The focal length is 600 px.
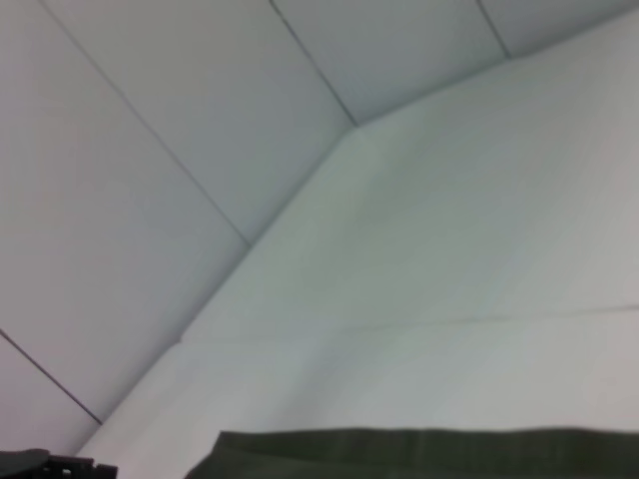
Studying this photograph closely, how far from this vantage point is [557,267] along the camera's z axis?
1.676ft

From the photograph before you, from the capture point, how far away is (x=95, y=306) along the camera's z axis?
92.2 cm

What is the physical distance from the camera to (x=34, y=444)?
0.85m

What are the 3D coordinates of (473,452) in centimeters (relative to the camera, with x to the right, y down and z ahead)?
(10.0, 14.3, 41.2)

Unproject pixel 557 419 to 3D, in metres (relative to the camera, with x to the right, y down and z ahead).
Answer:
(0.148, 0.114, 0.390)

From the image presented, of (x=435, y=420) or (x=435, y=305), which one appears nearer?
(x=435, y=420)

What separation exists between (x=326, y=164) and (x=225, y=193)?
0.23m

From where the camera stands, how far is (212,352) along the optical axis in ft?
2.74

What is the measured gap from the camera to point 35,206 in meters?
0.88

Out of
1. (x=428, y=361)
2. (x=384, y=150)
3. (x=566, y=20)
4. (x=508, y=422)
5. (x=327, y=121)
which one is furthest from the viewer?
(x=327, y=121)

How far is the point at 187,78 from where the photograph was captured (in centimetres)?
106.4

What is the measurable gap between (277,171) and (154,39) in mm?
316

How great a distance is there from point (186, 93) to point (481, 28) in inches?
20.03

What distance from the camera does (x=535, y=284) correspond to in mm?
511

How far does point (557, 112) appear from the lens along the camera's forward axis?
0.74 meters

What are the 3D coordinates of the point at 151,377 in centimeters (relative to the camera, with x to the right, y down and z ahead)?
(-26.0, 20.4, 90.9)

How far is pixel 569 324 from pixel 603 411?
0.287 ft

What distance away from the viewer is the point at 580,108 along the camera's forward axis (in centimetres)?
71.2

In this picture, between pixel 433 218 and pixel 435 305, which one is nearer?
pixel 435 305

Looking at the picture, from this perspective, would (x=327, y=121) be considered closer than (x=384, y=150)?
No

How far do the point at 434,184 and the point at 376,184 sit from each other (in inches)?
6.08

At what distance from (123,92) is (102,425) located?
1.701ft

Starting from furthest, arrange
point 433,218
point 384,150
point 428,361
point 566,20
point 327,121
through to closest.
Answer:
1. point 327,121
2. point 384,150
3. point 566,20
4. point 433,218
5. point 428,361
